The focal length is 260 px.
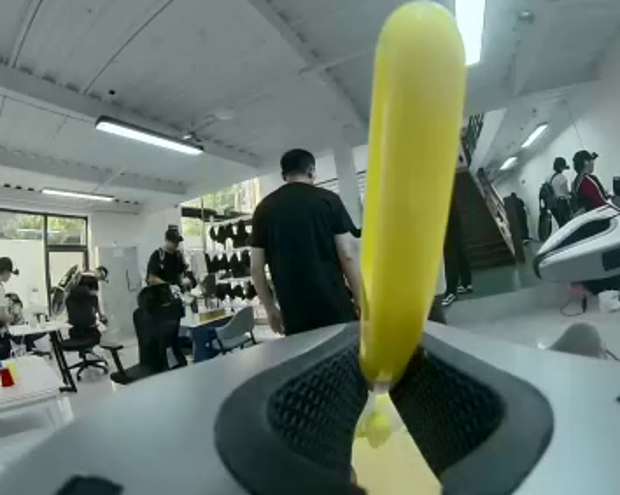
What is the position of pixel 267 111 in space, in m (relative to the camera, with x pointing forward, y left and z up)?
(2.774, 0.537, 1.522)

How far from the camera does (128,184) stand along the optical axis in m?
3.97

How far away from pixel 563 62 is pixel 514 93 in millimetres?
740

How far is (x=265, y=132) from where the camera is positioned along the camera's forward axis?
332.9cm

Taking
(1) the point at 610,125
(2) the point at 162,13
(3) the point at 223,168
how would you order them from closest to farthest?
(2) the point at 162,13 → (1) the point at 610,125 → (3) the point at 223,168

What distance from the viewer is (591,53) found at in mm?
1381

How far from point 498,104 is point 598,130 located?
1.69 m

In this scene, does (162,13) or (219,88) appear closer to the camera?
(162,13)

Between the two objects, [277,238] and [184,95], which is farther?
[184,95]

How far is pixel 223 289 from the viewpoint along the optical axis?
3879mm

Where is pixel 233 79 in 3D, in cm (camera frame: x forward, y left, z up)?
(212.9, 76.2, 149.3)

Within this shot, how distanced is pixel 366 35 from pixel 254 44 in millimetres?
906

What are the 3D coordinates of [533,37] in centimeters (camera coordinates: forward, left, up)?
(132.2, -192.2, 182.1)

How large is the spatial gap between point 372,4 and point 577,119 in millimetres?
3913

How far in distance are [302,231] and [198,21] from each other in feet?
5.39

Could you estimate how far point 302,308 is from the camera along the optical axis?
1334mm

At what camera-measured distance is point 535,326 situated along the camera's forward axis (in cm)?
213.8

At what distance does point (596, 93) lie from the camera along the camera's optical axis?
71.05 inches

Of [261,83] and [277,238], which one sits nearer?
[277,238]

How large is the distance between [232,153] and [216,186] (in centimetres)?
121.2

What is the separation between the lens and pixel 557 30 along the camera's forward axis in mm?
1241

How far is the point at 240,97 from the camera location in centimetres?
243.8

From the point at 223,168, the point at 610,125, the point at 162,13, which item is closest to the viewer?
the point at 162,13
